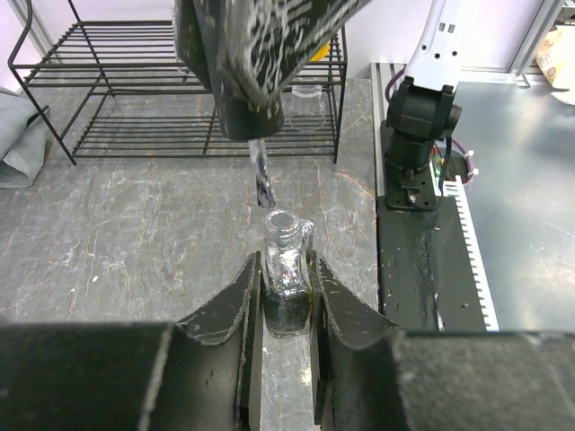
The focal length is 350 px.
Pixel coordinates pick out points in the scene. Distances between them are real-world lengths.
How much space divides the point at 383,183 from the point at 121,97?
0.52 meters

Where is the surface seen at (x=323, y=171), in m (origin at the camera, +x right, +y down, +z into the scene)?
(0.049, -0.071, 0.551)

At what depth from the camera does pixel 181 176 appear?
546 mm

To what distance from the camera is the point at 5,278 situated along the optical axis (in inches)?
17.29

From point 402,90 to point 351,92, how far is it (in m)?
0.27

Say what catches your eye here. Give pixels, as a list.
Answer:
- small clear glass bottle [285, 278]

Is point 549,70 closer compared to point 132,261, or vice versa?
point 132,261

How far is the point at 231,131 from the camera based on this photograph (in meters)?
0.08

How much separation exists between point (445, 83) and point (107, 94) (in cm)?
58.6

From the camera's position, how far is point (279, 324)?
11.9 centimetres

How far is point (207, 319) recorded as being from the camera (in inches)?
3.27

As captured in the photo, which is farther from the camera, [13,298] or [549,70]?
[549,70]

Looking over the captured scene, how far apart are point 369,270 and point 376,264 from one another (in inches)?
0.55

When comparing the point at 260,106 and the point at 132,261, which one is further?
the point at 132,261

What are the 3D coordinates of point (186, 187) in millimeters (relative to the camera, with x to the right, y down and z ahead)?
(-161, -44, 532)

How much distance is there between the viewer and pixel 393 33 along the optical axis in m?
0.70

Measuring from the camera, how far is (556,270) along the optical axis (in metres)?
0.44

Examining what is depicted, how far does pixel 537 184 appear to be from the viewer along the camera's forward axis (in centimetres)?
52.8
